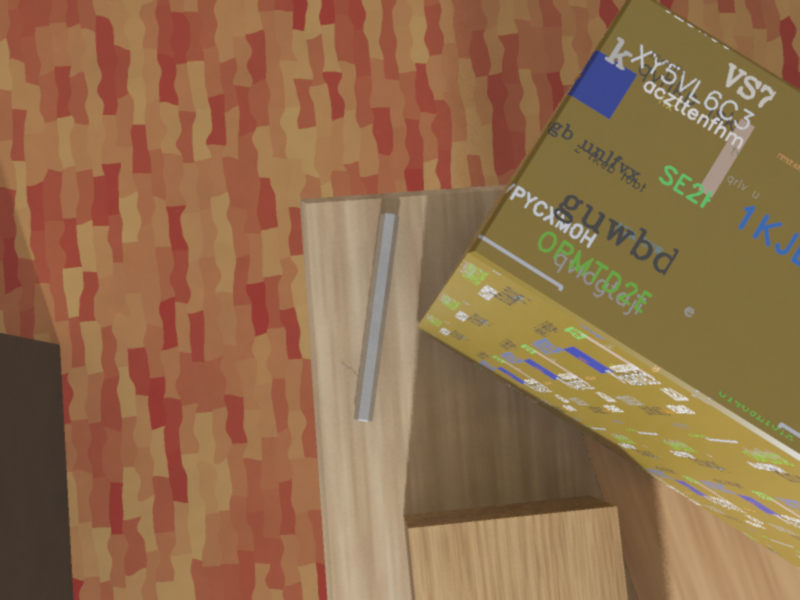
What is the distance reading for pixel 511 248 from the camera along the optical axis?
20.9 centimetres

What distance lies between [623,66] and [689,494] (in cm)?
21.3

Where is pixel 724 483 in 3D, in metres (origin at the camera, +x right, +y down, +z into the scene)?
(0.080, 0.045, 0.305)

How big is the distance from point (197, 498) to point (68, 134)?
37.7cm

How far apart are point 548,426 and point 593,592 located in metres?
0.07

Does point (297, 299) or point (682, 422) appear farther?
point (297, 299)

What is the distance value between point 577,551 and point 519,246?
17.9 centimetres

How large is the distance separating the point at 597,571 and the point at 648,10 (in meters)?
0.20

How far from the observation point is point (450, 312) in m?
0.31

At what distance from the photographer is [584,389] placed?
0.964ft

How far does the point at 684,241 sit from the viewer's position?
0.689 ft

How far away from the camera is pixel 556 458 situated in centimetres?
41.2

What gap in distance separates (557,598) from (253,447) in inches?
33.76

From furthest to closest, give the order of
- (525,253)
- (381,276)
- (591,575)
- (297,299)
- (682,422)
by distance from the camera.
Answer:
(297,299) → (381,276) → (591,575) → (682,422) → (525,253)

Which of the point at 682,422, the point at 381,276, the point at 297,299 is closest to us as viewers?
the point at 682,422

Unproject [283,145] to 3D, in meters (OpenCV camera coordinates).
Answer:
(-0.115, -0.152, 1.224)

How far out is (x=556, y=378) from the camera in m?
0.31

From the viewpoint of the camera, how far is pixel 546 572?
0.36 meters

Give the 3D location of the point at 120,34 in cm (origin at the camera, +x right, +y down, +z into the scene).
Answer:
(-27.6, -26.2, 122.9)

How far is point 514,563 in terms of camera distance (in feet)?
1.20

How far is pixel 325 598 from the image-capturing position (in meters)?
1.19

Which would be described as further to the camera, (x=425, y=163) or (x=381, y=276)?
(x=425, y=163)

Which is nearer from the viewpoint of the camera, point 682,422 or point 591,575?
point 682,422
